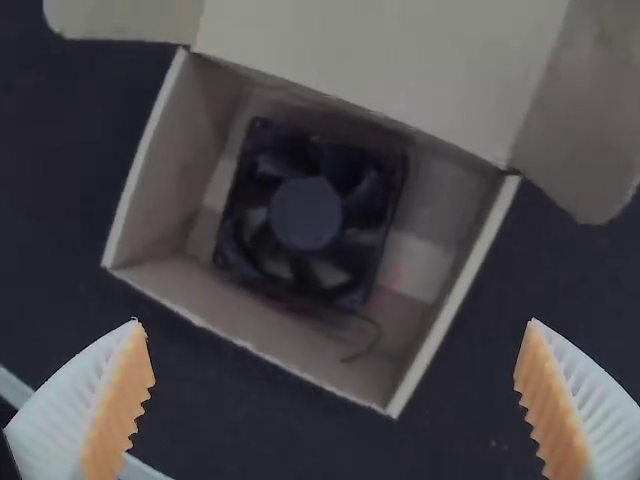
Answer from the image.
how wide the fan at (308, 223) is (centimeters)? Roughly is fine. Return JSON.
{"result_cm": 9}
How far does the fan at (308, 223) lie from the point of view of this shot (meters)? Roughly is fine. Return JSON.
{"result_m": 0.30}
